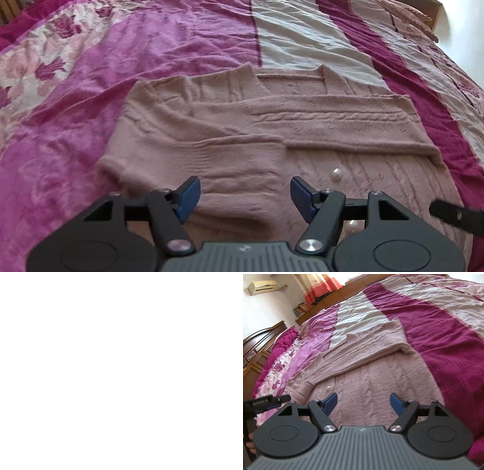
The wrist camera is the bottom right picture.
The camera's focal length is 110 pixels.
How far is the surface at [372, 382] from the surface at [321, 387]?
[a] 9.2 inches
[b] 6.5 inches
[c] 13.0 inches
=> b
What's the distance to the surface at [321, 387] from the camera position?
[a] 12.0 inches
[b] 51.0 inches
[c] 24.8 inches
=> a
Measure how much further back the surface at [406, 278] is relative to the surface at [408, 301].
[a] 18.8 inches
[b] 9.7 inches
=> b
Between the surface at [400, 324] and the surface at [284, 308], which is further from where the shot was taken?
[a] the surface at [400, 324]
[b] the surface at [284, 308]
=> b
distance from camera to the surface at [372, 382]?
[a] 15.2 inches
[b] 8.7 inches
=> b
i need the depth for the surface at [293, 311]
[a] 84.6 inches
[b] 42.0 inches
=> a
What's the 3D distance the surface at [284, 308] to the surface at [400, 324]?
[a] 108.3 inches
[b] 234.1 inches
=> a
